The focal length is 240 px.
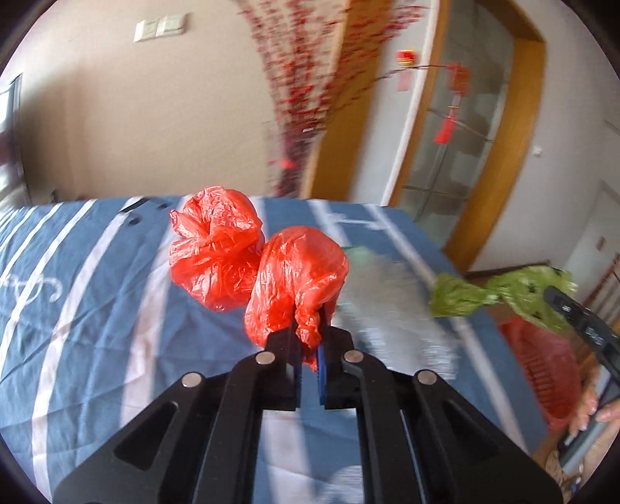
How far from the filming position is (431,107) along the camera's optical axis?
100.8cm

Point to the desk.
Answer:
(78, 271)

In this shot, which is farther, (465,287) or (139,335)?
(465,287)

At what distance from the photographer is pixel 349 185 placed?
35.40 inches

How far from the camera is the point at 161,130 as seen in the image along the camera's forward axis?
0.618 m

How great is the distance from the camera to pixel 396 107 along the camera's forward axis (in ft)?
2.403

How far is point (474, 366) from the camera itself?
224 mm

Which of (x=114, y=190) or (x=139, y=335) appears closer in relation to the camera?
(x=139, y=335)

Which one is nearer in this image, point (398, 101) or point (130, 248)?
point (130, 248)

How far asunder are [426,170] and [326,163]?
0.818m

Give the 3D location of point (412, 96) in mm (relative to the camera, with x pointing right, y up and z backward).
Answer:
(402, 604, -707)

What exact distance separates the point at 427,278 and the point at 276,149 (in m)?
0.392

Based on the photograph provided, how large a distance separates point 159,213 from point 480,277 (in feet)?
7.389

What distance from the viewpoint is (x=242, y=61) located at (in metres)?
0.543

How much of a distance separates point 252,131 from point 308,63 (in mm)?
434

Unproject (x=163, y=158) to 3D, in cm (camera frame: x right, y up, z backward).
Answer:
(-51.3, 33.7, -68.2)

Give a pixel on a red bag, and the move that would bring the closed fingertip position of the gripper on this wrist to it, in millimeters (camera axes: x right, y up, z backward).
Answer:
(297, 279), offset (-5, 23, 21)

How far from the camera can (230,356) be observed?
0.661 ft

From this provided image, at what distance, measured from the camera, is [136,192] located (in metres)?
0.727
